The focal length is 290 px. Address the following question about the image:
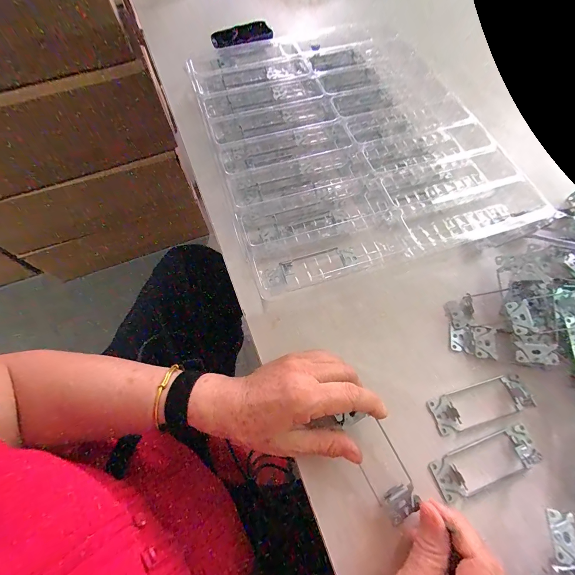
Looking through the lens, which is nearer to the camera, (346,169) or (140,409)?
(140,409)

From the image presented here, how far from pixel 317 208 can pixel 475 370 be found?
10.02 inches

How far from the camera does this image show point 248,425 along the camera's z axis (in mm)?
249

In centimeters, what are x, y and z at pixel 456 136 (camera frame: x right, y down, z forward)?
(22.5, -20.1, 38.8)

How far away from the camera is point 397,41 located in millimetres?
450

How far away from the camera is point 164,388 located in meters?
0.28

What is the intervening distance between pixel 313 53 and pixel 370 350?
45.8cm

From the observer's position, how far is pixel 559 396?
0.30 metres

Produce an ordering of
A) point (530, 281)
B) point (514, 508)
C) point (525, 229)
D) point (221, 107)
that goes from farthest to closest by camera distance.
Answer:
point (221, 107), point (525, 229), point (530, 281), point (514, 508)

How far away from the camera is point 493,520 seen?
0.841 ft

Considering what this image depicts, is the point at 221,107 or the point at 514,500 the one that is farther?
the point at 221,107

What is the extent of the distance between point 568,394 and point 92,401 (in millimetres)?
466

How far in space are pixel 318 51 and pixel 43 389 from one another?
22.33 inches

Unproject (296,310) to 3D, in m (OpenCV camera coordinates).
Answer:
(0.011, 0.027, 0.336)

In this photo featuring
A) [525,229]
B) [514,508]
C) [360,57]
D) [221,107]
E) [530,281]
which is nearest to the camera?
[514,508]

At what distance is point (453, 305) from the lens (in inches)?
13.31

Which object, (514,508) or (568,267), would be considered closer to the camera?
(514,508)

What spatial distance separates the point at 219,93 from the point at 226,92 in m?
0.01

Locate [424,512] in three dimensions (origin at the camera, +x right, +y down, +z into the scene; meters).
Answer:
(0.109, 0.179, 0.231)

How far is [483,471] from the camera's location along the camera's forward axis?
27.3cm

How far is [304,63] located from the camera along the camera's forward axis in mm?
459

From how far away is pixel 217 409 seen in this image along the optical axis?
10.29 inches

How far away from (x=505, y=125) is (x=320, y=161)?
0.33 metres
